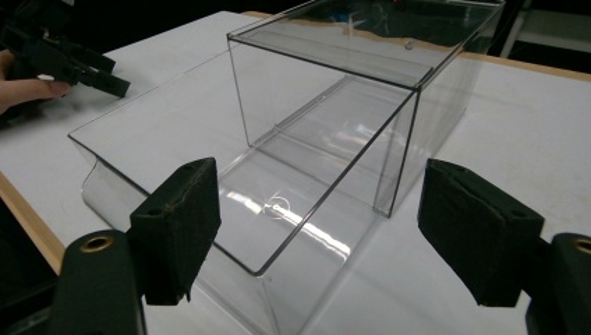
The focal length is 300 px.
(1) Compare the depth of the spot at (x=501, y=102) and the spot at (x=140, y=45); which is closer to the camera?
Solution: the spot at (x=501, y=102)
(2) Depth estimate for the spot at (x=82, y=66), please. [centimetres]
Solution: 35.8cm
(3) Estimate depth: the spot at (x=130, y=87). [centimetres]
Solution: 43.2cm
